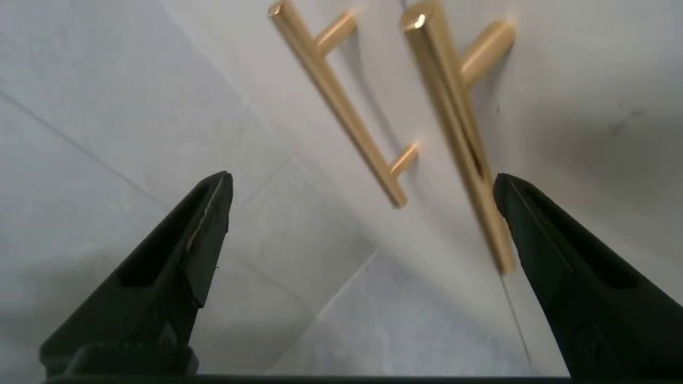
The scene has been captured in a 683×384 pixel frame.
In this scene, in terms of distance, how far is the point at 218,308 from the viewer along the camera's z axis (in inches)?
27.06

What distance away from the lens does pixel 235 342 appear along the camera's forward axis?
2.469 feet

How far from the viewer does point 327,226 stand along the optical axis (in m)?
0.756

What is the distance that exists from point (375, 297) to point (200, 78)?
600 millimetres

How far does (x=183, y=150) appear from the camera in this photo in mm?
524

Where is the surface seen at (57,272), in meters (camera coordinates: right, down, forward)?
(-0.408, 0.119, 0.501)

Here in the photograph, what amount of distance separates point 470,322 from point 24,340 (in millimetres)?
752

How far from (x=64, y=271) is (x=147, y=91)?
11.54 inches

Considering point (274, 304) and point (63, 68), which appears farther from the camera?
point (274, 304)

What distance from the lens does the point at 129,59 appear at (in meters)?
0.433

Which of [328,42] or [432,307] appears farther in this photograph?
[432,307]

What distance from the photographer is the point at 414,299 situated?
77.8 centimetres

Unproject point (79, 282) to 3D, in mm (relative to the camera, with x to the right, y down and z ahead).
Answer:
(-392, 139, 523)

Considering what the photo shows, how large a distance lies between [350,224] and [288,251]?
0.155 m

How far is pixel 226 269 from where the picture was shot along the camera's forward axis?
658 mm

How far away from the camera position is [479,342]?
66.6 centimetres

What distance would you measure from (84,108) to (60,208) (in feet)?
0.476

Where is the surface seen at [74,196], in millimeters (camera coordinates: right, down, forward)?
(-360, 9, 472)

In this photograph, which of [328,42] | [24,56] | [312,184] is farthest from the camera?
[312,184]

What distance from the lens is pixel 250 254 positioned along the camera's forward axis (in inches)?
26.48

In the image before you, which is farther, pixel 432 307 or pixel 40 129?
pixel 432 307

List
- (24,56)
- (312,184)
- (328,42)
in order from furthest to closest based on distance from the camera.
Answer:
(312,184) → (24,56) → (328,42)

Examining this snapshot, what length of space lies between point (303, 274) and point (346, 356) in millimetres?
208
